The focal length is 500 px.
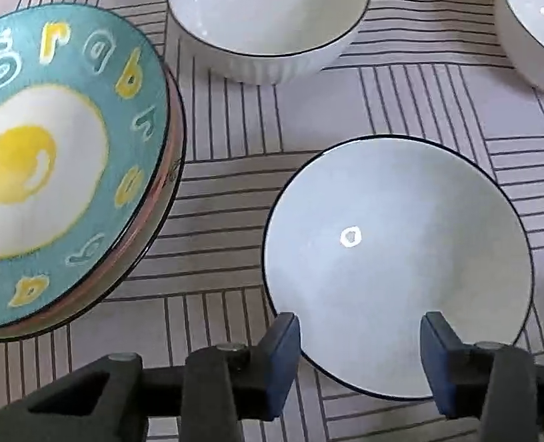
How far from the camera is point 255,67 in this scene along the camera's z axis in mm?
250

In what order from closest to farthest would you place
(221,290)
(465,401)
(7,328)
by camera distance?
(465,401) → (7,328) → (221,290)

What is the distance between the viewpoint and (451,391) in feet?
0.320

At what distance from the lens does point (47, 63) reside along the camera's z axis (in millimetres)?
285

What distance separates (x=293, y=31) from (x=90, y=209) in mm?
178

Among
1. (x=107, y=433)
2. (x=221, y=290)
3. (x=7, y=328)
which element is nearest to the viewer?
(x=107, y=433)

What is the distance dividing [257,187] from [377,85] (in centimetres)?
10.5

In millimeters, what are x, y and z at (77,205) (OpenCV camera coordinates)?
(-104, -8, 250)

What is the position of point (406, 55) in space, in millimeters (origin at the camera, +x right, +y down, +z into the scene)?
(89, -113, 317)

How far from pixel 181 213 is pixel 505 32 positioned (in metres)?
0.230

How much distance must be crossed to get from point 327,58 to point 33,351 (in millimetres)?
228

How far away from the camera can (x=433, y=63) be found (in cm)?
31.6

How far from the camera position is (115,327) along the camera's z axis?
249mm

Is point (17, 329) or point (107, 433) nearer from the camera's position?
point (107, 433)

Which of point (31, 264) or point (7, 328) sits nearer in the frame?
point (7, 328)

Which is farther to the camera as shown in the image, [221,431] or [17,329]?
[17,329]

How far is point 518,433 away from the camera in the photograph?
6.3 cm

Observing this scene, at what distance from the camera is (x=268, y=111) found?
298 mm

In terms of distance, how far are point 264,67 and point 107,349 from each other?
0.548 feet

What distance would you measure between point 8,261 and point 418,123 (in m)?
0.253

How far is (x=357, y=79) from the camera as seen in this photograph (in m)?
0.309

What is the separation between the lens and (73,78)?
0.282m

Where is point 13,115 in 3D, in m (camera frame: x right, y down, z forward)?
(-0.164, -0.063, 0.276)
